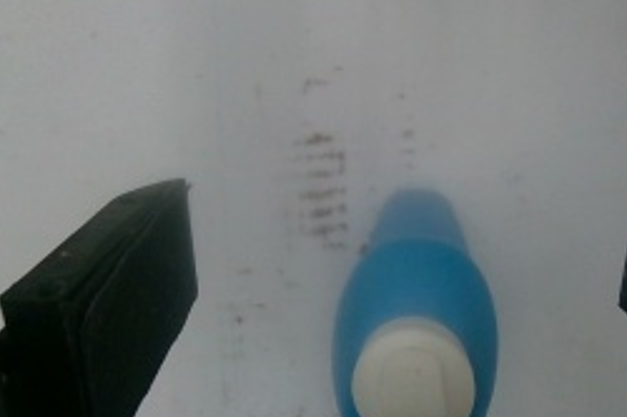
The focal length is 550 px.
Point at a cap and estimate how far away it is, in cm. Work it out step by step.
Position in the image: (412, 380)
Opposite edges: (352, 381), (475, 381)
Size in the image = 475 − 352 = 123 px
Real size ≈ 3.2 cm
Distance from the camera = focal length × real size / size in the image = 550 × 3.2 / 123 = 14.3 cm
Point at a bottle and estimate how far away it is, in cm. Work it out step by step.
Position in the image: (415, 297)
Opposite edges: (334, 322), (496, 335)
Size in the image = √((496 − 334)² + (335 − 322)²) = 163 px
Real size ≈ 5.1 cm
Distance from the camera = focal length × real size / size in the image = 550 × 5.1 / 163 = 17.2 cm
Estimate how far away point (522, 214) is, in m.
0.322
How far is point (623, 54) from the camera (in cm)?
31.1
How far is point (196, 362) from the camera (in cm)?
35.1
